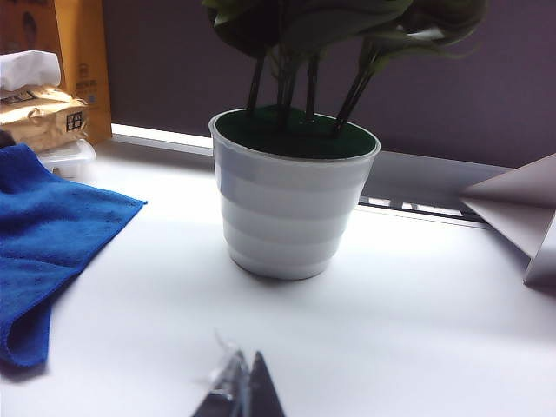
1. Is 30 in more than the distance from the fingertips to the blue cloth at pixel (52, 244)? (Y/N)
Y
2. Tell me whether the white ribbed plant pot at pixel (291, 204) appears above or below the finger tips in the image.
above
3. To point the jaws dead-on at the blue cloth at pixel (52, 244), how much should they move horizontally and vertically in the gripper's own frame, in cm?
22.0 cm left, 13.8 cm down
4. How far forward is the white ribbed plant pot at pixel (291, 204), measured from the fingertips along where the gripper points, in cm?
22.9 cm
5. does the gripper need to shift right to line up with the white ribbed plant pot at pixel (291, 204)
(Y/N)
Y
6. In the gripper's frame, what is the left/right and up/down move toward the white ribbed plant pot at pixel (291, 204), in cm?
1.2 cm right, 7.8 cm down
